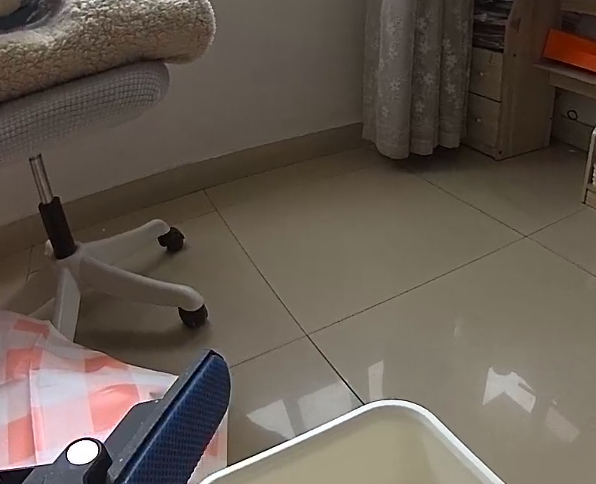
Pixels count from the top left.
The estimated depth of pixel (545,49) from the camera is 127.7 centimetres.
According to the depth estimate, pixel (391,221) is 116.0 centimetres from the camera.
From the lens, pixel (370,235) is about 111.6 centimetres away.
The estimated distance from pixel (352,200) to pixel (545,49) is 82.6 centimetres.
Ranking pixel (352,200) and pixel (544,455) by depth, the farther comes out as pixel (352,200).
